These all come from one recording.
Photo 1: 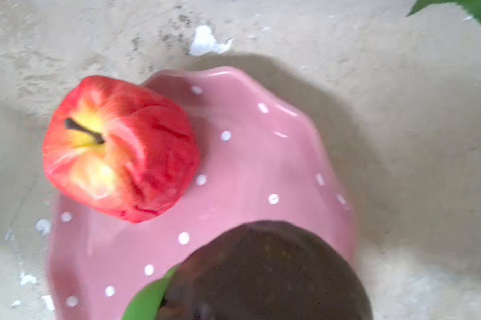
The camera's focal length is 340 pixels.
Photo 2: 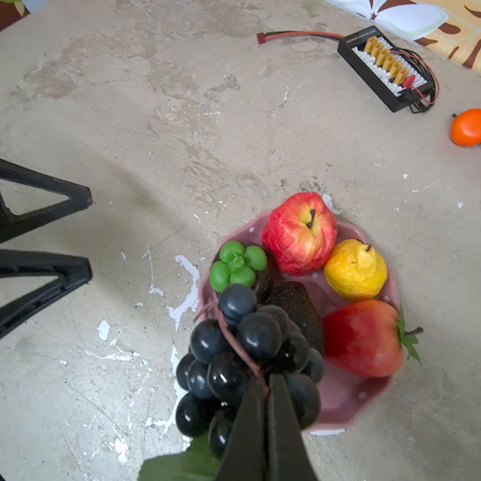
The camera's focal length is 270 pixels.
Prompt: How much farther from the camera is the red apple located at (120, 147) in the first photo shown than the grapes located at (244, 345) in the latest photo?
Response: 52mm

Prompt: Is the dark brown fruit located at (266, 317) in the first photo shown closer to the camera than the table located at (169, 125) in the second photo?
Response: yes

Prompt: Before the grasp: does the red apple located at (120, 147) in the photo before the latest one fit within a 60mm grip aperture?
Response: no

